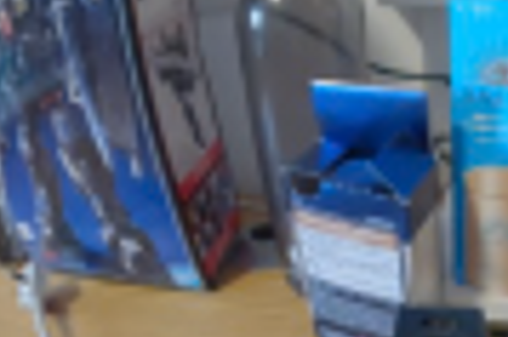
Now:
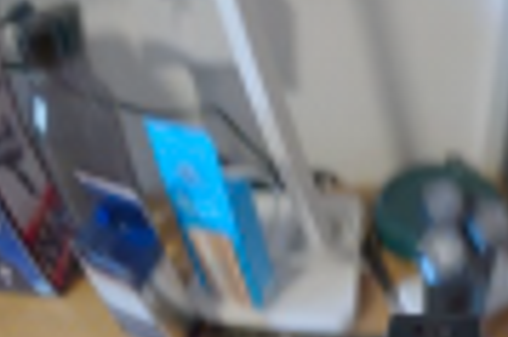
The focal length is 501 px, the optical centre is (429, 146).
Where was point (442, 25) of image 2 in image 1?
out of view
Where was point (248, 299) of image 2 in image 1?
out of view
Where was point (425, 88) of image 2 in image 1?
out of view
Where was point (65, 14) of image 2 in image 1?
out of view
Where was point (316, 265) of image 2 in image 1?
out of view
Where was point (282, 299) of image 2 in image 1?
out of view
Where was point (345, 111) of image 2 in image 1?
out of view
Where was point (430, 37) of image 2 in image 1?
out of view
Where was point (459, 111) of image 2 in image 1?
out of view
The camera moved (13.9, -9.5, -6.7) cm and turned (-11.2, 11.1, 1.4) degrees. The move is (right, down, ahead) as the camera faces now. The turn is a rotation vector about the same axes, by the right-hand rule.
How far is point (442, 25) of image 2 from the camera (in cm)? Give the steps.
Match in image 1: out of view, so can't triangulate
Depth ≈ 45.9 cm
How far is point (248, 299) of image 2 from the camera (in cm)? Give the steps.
Match in image 1: out of view, so can't triangulate
Depth ≈ 34.7 cm
